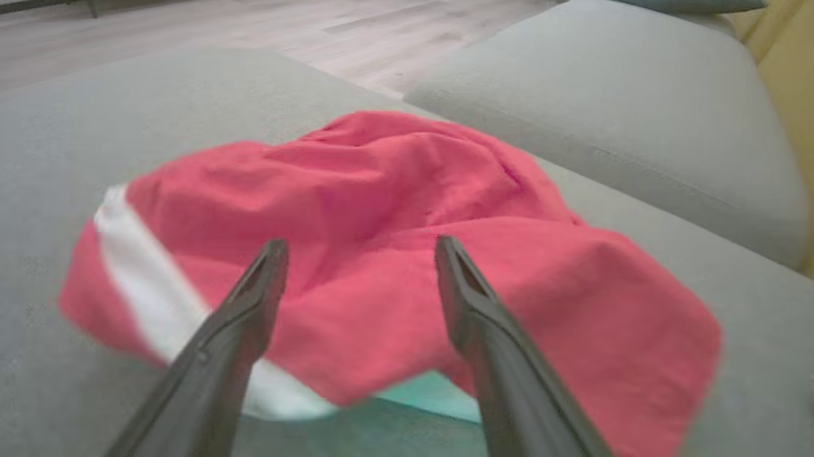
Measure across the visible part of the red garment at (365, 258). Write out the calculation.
Physical size ≈ 25.2 cm
Edges: (140, 219), (714, 319)
Apparent size = √((714 − 140)² + (319 − 219)²) = 583 px
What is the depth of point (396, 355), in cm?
13.1
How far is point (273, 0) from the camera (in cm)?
213.2
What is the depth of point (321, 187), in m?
0.173
